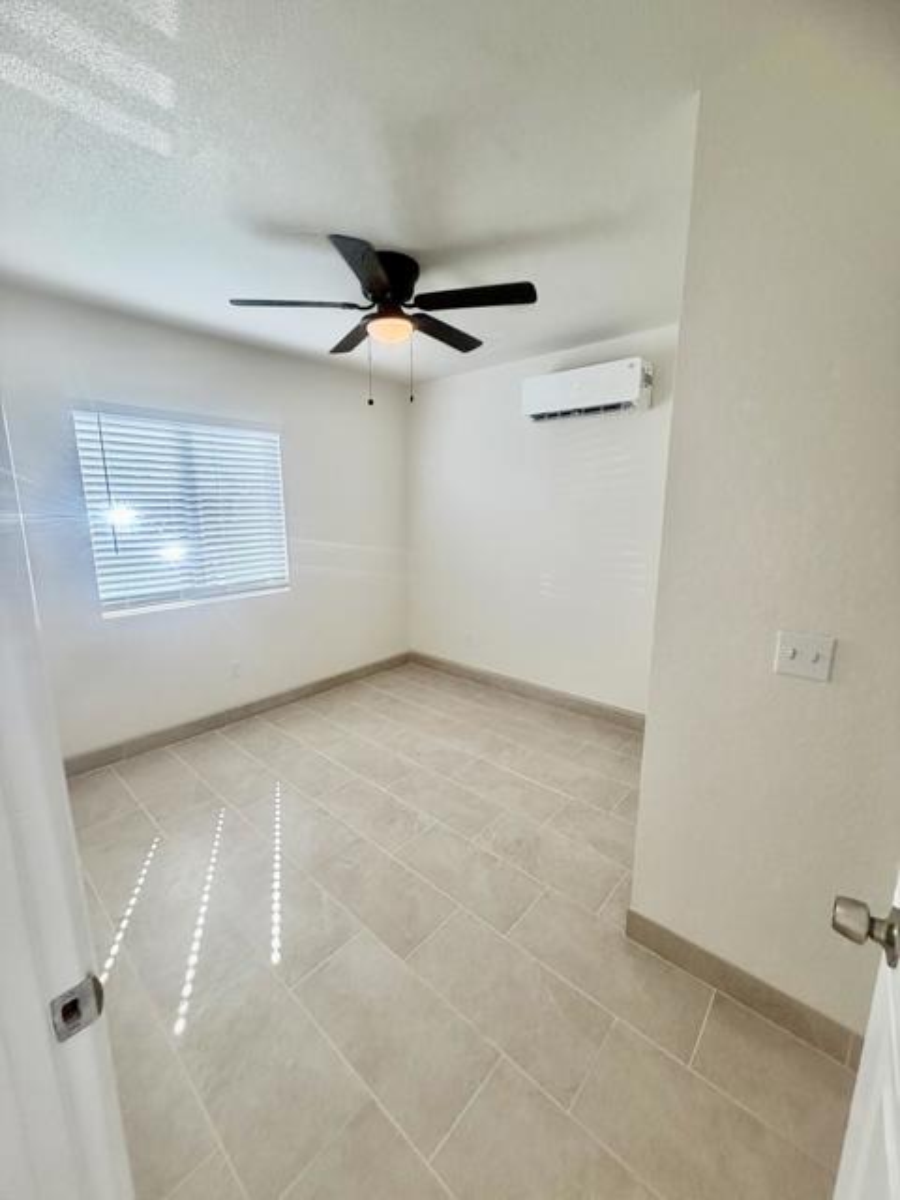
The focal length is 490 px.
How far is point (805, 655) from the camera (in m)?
1.226
